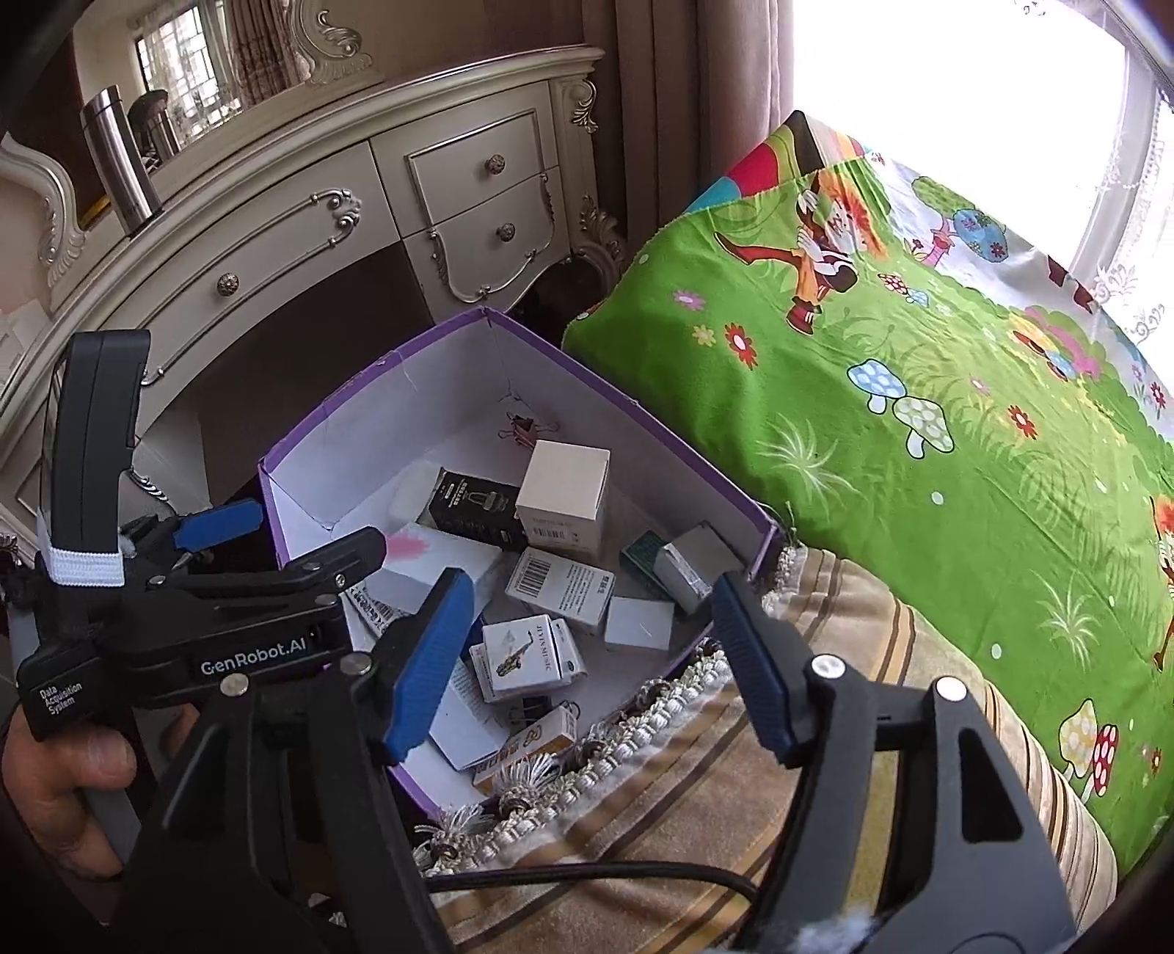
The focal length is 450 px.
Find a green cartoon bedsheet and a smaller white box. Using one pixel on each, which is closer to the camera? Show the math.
Green cartoon bedsheet: at (870, 352), depth ≈ 31.2 cm
Smaller white box: at (564, 488), depth ≈ 27.5 cm
Depths: 27.5 < 31.2
Answer: smaller white box
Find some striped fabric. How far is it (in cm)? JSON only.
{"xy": [706, 796], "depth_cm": 10.7}
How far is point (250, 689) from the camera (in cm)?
5.9
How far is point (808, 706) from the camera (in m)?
0.065
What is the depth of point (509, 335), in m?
0.361
